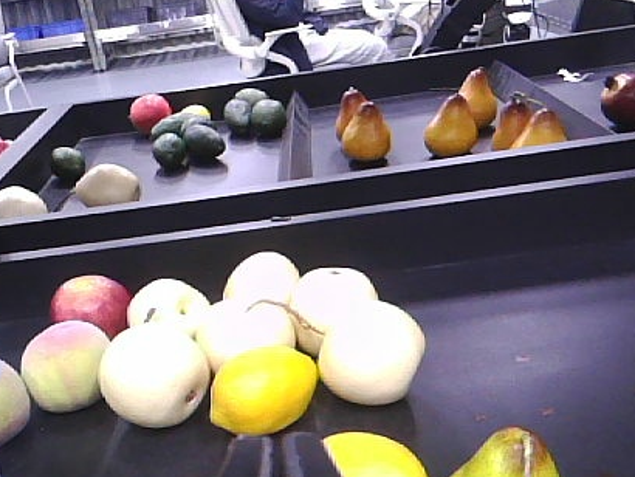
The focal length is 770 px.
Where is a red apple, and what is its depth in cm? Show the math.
Location: (152, 107)
Edges: (133, 125), (163, 97)
Span in pixels = sqrt((163 - 133)**2 + (125 - 97)**2) = 41 px
Real span ~ 7.9 cm
Distance = focal length * real span / span in pixels = 770 * 7.9 / 41 = 148.4 cm
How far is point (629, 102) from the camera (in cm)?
110.7
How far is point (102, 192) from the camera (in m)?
1.058
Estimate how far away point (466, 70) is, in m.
1.517
